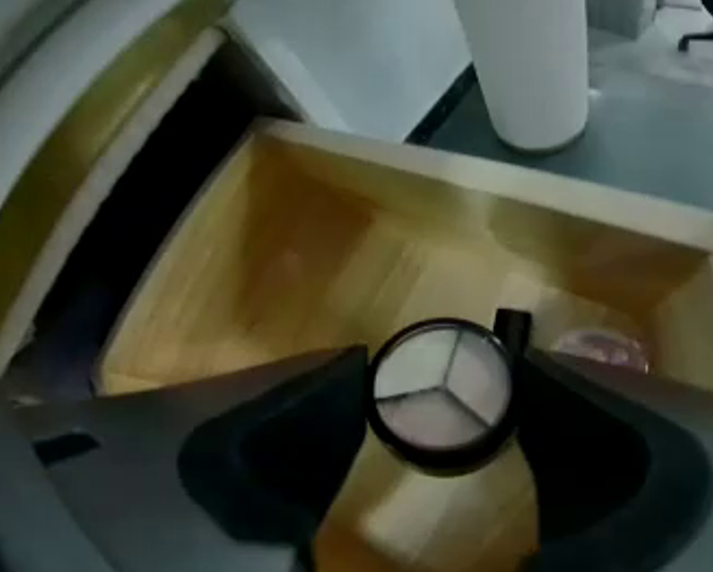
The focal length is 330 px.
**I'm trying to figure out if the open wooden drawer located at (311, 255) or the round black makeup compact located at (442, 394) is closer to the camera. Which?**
The round black makeup compact, by the look of it.

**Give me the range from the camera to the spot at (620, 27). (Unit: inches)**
The depth is 34.8 in.

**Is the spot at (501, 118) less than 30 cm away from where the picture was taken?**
no

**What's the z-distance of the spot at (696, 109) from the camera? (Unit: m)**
Roughly 0.496 m.

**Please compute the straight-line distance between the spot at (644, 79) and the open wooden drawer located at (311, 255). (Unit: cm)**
About 111.6 cm, straight-line.

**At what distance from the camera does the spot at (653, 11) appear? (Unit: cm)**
79.8 cm from the camera.

